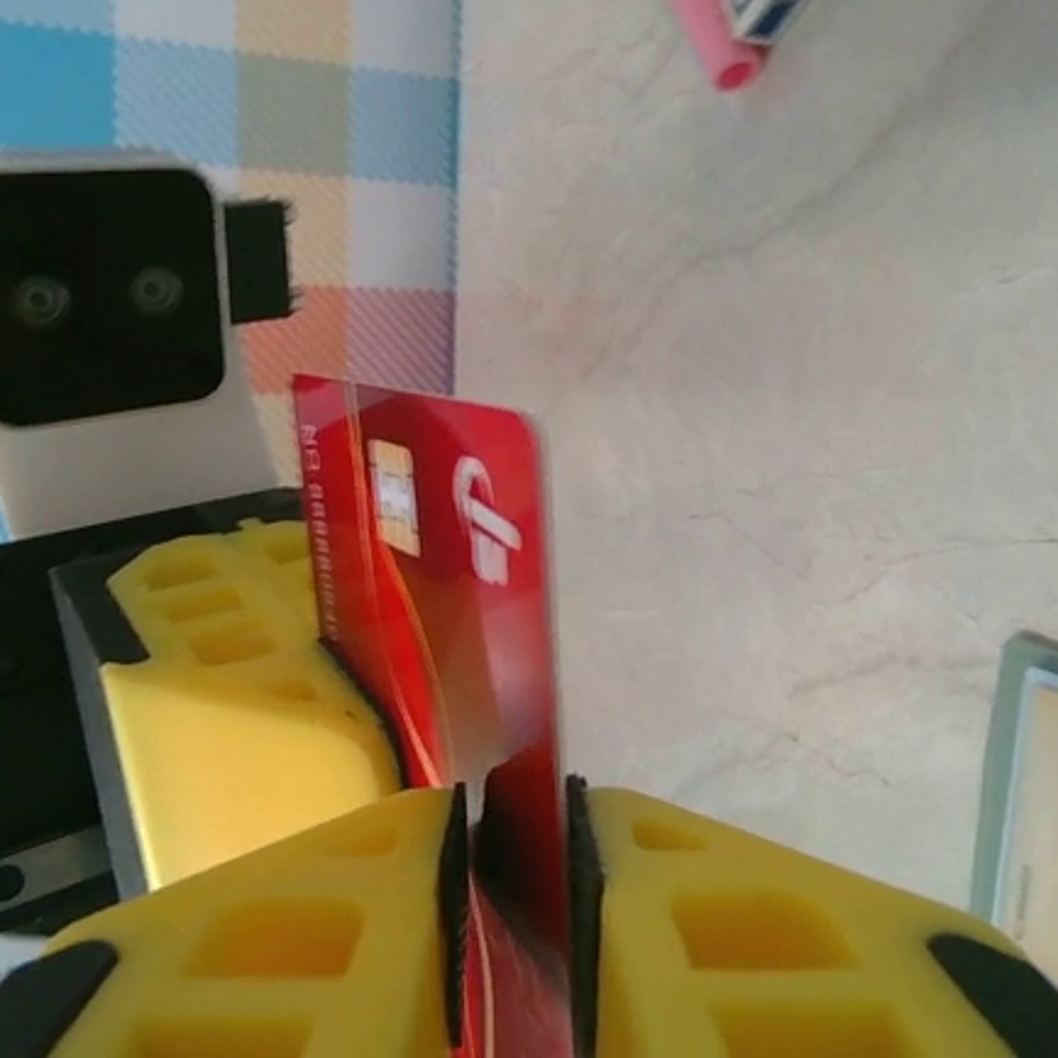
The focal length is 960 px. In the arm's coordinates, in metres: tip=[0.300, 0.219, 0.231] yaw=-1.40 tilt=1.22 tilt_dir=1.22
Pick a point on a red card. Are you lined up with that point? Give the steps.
Red card: at (450, 572)
Going straight down, the gripper lands: right of the picture
Offset right in the picture ≈ 0.002 m
Offset up in the picture ≈ 0.026 m
Picture right, in the arm's axes = (cos(yaw), sin(yaw)) = (cos(-1.40), sin(-1.40)) = (0.170, -0.985)
Picture up, in the arm's axes = (-sin(yaw), cos(yaw)) = (0.985, 0.170)
Move = offset right × picture right + offset up × picture up = 0.002 × (0.170, -0.985) + 0.026 × (0.985, 0.170) = (0.026, 0.002) m
Target = tip + move = (0.300, 0.219) + (0.026, 0.002) = (0.326, 0.221) m
Distance to move = √(0.026² + 0.002²) = 0.026 m
Lined up (within 0.02 m)? 0.026 ≥ 0.02, so no
